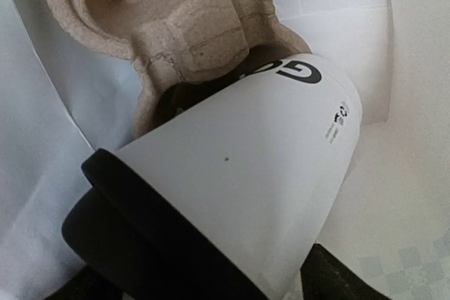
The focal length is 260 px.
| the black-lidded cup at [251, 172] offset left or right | 1.0 centimeters right |
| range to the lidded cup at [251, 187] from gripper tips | 4.5 centimeters |
